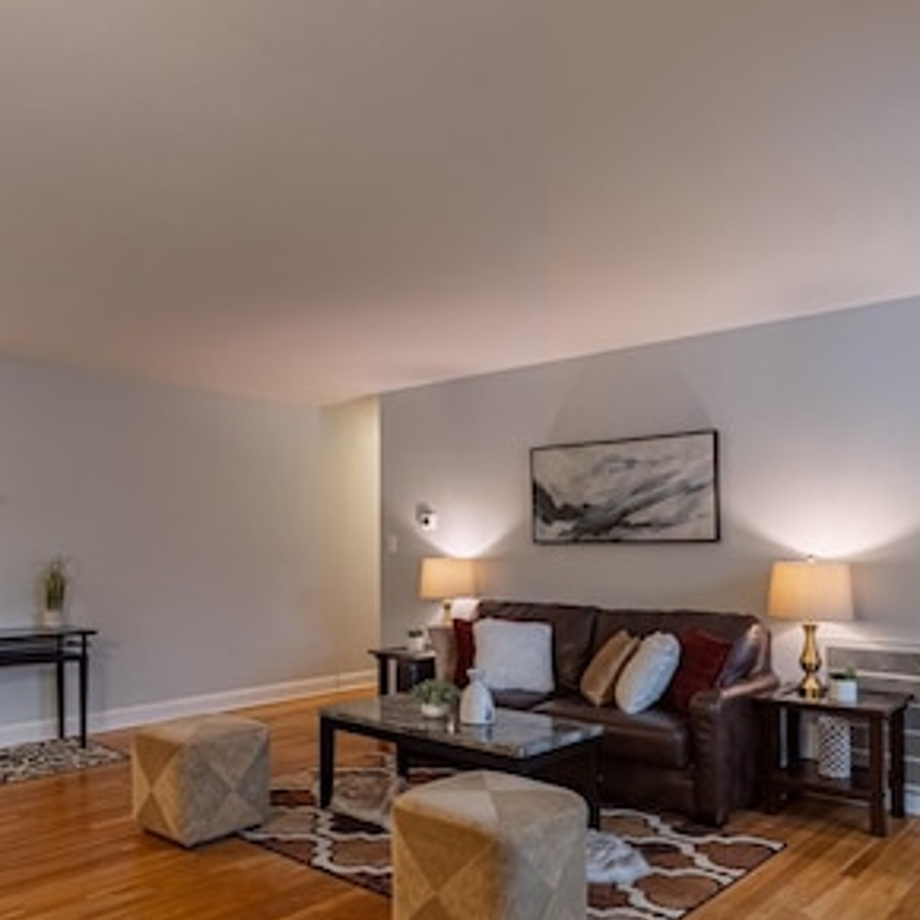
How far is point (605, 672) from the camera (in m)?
4.352
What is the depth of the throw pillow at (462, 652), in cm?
502.3
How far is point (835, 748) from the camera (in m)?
3.949
